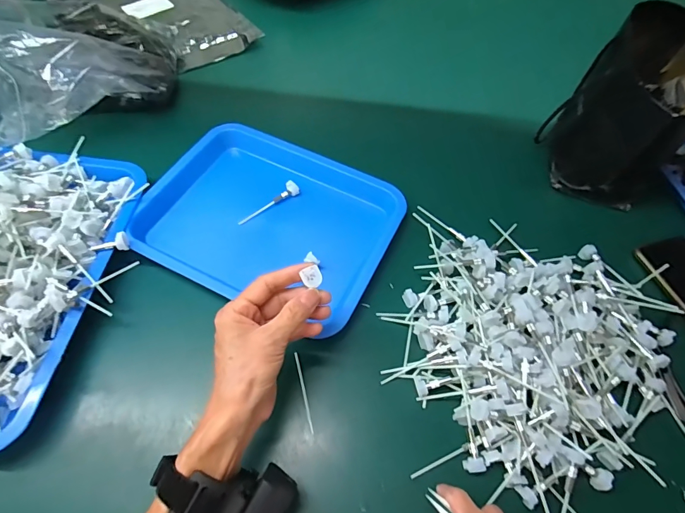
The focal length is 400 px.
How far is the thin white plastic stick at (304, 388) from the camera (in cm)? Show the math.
Edge pixels: (295, 350), (312, 435)
Physical size ≈ 8.4 cm
Apparent size = √((312 - 295)² + (435 - 350)²) = 87 px
Depth = focal length · physical size / apparent size = 400 · 8.4 / 87 = 38.6 cm
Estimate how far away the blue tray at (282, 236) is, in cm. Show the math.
Edge pixels: (167, 171), (374, 274)
Physical size ≈ 28.2 cm
Apparent size = √((374 - 167)² + (274 - 171)²) = 231 px
Depth = focal length · physical size / apparent size = 400 · 28.2 / 231 = 48.8 cm
